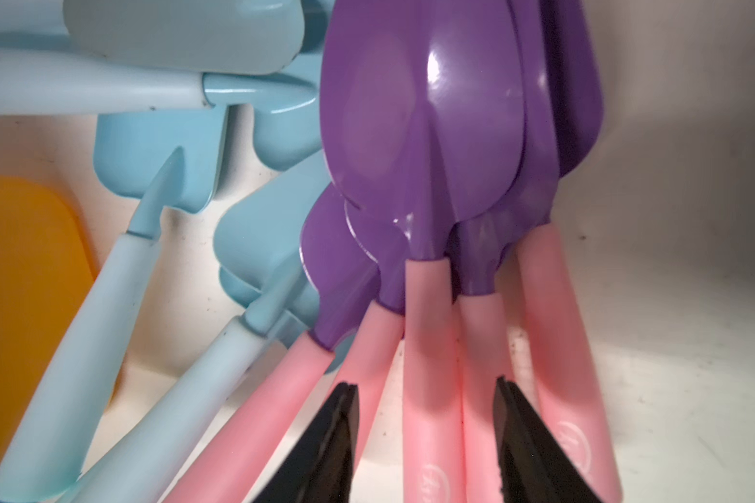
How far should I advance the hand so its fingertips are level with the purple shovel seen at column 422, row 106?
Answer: 0.042 meters.
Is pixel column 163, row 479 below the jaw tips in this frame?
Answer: Yes.
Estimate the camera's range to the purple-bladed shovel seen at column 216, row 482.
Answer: 0.114 meters.
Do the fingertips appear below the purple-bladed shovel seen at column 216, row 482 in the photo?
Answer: No.
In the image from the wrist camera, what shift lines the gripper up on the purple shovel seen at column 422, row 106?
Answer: 0.001 meters to the left, then 0.070 meters up.
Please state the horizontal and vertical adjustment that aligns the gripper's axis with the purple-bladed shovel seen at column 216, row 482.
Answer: 0.073 meters to the left, then 0.043 meters down.
